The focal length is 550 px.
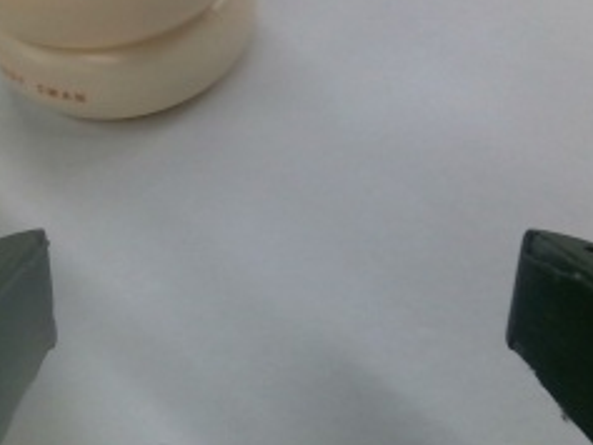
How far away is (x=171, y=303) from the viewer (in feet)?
0.51

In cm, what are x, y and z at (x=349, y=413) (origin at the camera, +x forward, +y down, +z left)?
(14.2, 4.9, -1.3)

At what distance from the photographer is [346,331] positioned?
0.15 m

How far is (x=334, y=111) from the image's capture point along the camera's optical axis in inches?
7.80

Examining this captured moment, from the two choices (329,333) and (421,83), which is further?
(421,83)

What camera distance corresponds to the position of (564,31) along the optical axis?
0.22 m

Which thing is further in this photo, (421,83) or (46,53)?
(421,83)

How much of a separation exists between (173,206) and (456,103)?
107 millimetres

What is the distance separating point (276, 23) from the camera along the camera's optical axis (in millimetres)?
223

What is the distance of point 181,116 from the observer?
0.639 feet

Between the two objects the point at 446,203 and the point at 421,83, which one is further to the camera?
the point at 421,83

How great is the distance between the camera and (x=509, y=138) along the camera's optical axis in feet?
0.64

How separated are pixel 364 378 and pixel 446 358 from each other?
0.076 feet

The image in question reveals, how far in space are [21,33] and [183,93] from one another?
0.06 metres

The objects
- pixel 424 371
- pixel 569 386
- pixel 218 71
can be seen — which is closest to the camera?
pixel 569 386

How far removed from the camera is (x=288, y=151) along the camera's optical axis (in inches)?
7.38

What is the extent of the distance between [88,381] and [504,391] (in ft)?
0.36

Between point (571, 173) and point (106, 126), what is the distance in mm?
159

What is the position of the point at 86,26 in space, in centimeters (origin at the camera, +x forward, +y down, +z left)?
(15.1, -5.7, 6.1)

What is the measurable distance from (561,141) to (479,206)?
0.138ft

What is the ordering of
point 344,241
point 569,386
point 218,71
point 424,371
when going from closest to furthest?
point 569,386 → point 424,371 → point 344,241 → point 218,71

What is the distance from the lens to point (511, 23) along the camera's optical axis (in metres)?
0.23

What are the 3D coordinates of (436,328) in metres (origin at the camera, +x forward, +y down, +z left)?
(0.156, 0.029, -0.038)
